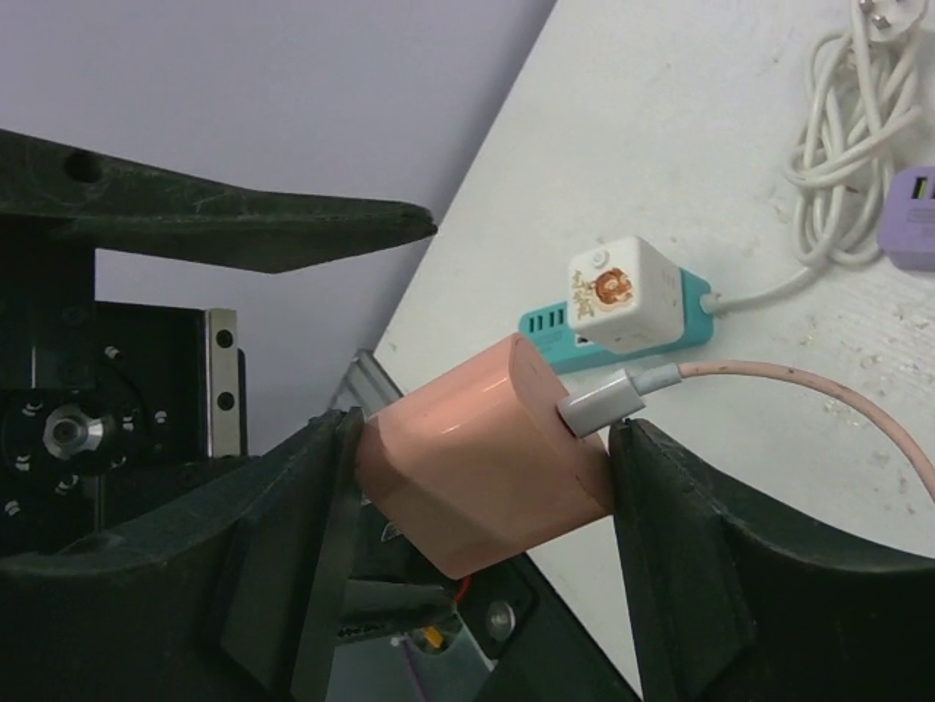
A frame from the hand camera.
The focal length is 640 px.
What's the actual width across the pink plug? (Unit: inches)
1.6 inches

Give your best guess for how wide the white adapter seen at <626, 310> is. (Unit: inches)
3.0 inches

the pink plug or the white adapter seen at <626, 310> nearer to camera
the pink plug

